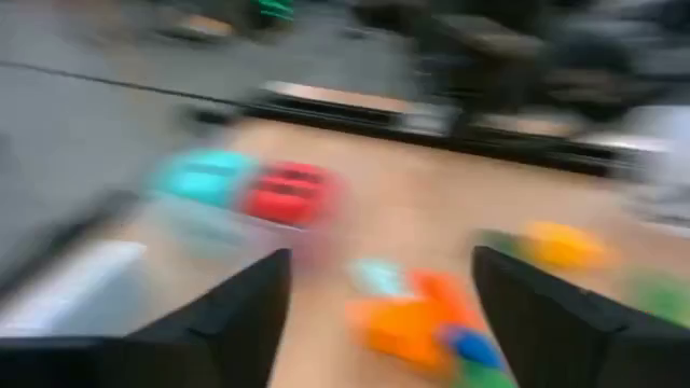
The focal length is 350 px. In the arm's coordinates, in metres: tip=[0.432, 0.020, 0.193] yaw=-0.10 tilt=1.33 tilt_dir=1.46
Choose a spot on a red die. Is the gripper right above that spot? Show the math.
Red die: at (291, 192)
Going straight down, the gripper lands: below the picture
Offset right in the picture ≈ -0.055 m
Offset up in the picture ≈ 0.185 m
Picture right, in the arm's axes = (cos(yaw), sin(yaw)) = (cos(-0.10), sin(-0.10)) = (0.995, -0.100)
Picture up, in the arm's axes = (-sin(yaw), cos(yaw)) = (0.100, 0.995)
Move = offset right × picture right + offset up × picture up = -0.055 × (0.995, -0.100) + 0.185 × (0.100, 0.995) = (-0.036, 0.190) m
New position = tip + move = (0.432, 0.020) + (-0.036, 0.190) = (0.396, 0.210) m
Distance to move = √((-0.036)² + 0.190²) = 0.193 m
Lined up (within 0.02 m)? 0.193 ≥ 0.02, so no
